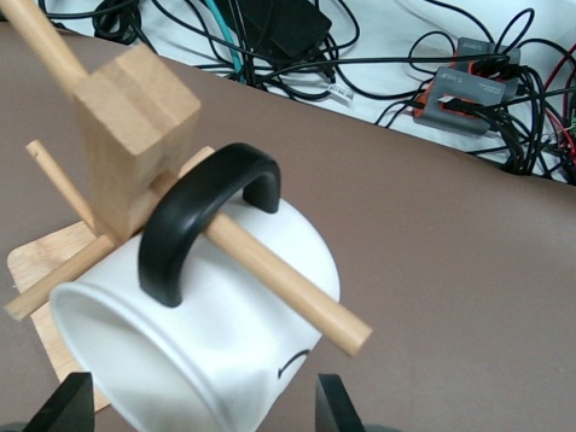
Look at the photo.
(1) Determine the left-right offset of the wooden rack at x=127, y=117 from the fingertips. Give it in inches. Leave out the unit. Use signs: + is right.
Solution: -0.7
